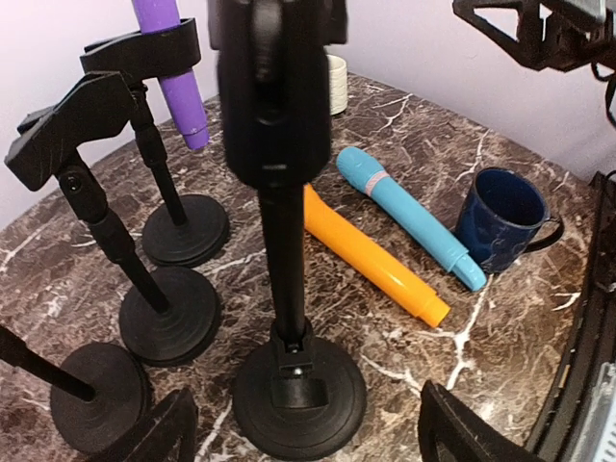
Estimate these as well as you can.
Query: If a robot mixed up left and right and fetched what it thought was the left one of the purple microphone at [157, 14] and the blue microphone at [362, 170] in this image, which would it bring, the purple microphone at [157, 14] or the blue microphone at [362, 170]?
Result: the blue microphone
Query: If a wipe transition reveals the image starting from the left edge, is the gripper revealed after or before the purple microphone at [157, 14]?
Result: after
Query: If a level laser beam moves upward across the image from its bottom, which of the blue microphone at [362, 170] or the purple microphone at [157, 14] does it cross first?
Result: the blue microphone
